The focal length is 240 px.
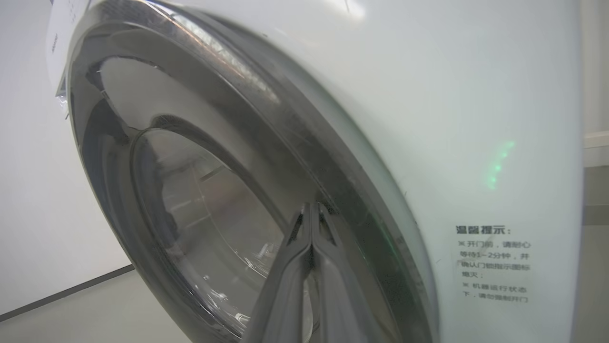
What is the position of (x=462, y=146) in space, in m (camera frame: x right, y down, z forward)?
(0.054, -0.008, 0.080)

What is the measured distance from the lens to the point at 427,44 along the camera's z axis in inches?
2.95

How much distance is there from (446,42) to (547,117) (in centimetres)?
3.7

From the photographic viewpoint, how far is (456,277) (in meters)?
0.097

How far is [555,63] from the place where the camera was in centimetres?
6.2

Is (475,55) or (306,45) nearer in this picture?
(475,55)

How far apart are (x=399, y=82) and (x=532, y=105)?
0.040m

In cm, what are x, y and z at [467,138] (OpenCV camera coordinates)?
(5.5, -1.1, 7.8)

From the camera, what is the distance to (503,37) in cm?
6.5

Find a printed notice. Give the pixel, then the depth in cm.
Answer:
(492, 264), 8.8 cm

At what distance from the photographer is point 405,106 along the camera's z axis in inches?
3.37

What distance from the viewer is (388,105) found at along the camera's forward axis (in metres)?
0.089

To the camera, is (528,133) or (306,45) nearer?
(528,133)

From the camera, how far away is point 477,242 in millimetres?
88

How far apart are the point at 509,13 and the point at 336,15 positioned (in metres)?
0.055

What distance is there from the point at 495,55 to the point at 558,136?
1.19 inches

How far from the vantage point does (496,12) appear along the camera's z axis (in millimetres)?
65
